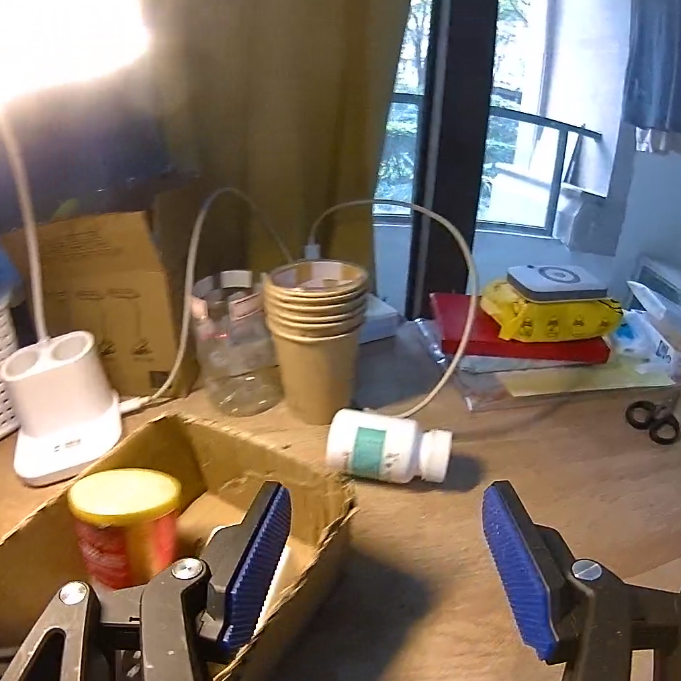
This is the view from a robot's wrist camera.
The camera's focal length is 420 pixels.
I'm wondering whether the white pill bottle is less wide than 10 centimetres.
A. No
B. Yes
B. Yes
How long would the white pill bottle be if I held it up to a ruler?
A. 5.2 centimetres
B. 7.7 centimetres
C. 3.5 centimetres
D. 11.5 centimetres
B. 7.7 centimetres
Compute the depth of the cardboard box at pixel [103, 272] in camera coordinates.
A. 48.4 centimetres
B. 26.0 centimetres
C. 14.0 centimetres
B. 26.0 centimetres
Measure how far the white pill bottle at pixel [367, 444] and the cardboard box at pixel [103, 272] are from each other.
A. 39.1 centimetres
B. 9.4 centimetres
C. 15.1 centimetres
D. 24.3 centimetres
D. 24.3 centimetres
